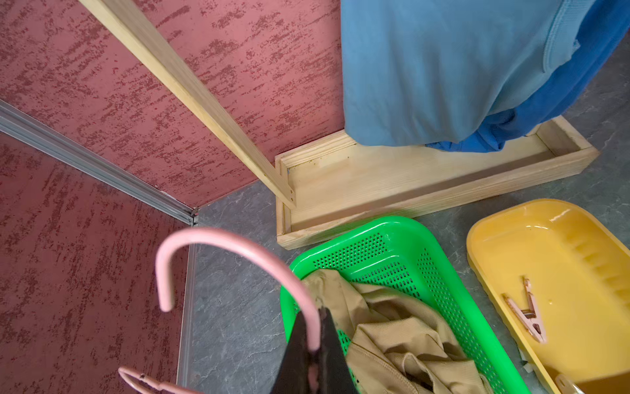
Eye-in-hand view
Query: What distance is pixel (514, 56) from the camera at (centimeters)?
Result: around 24.0 cm
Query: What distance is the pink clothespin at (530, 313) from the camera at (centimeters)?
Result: around 32.3 cm
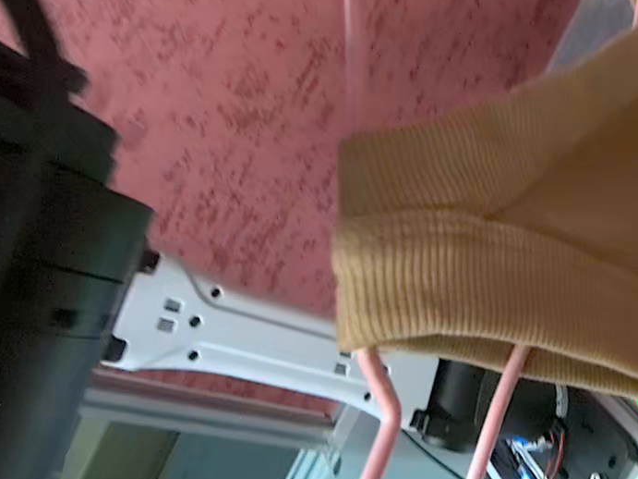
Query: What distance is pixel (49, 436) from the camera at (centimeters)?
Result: around 14.0 cm
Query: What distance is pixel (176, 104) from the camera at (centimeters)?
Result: around 67.8 cm
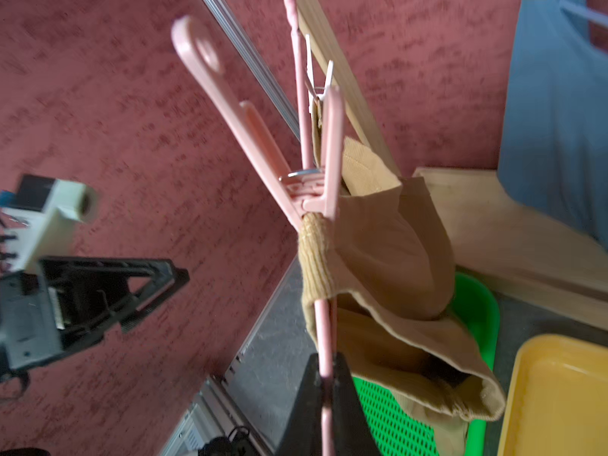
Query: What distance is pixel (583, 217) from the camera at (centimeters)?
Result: around 35.6 cm
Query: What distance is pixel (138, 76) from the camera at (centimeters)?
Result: around 58.8 cm
